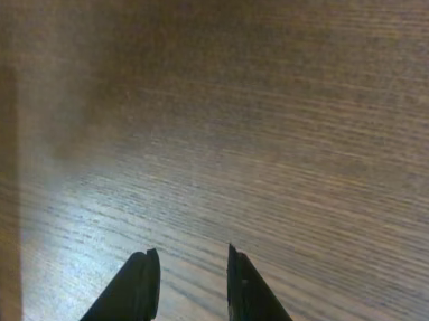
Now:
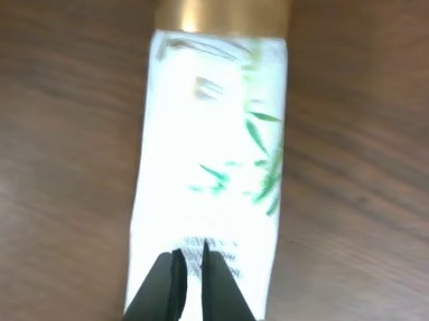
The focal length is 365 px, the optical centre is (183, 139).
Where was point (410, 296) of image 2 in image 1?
out of view
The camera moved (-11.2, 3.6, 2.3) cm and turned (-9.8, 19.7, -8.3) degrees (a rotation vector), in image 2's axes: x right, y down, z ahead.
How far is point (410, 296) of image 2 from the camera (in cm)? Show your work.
Match in image 1: out of view, so can't triangulate
Depth ≈ 15.6 cm
